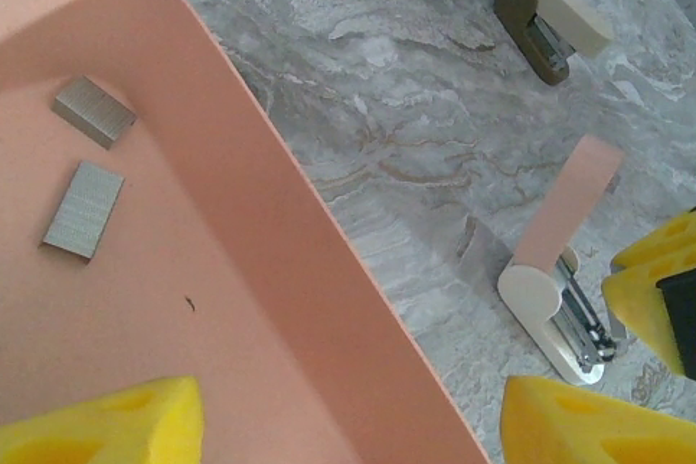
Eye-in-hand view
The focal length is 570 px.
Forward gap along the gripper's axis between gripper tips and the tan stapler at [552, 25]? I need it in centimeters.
about 26.2 centimeters

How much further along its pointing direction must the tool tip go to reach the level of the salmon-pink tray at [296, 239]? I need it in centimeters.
about 6.6 centimeters

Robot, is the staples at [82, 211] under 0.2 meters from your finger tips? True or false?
true

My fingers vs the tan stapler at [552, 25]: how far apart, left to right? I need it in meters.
right 0.114 meters

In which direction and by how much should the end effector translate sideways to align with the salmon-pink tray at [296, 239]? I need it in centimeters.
left 1.5 centimeters

